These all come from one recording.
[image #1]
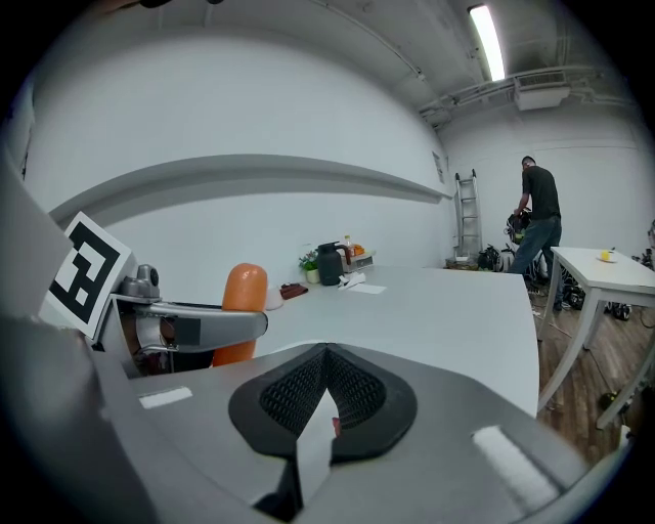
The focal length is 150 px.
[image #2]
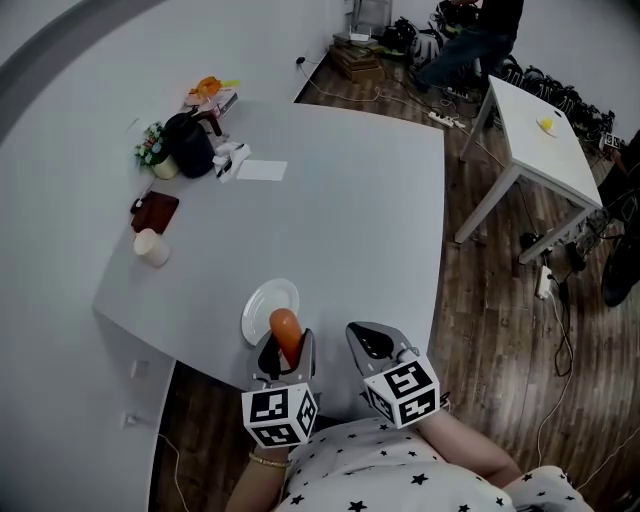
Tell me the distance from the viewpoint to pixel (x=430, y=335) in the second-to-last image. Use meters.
0.295
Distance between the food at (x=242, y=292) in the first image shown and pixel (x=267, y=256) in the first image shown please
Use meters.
0.746
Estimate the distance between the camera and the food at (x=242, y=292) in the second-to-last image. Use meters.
0.136
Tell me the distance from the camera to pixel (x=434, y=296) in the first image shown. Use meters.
0.456
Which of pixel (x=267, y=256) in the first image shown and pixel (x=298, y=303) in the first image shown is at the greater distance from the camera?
pixel (x=267, y=256) in the first image shown
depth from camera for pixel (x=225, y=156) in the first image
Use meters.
0.567
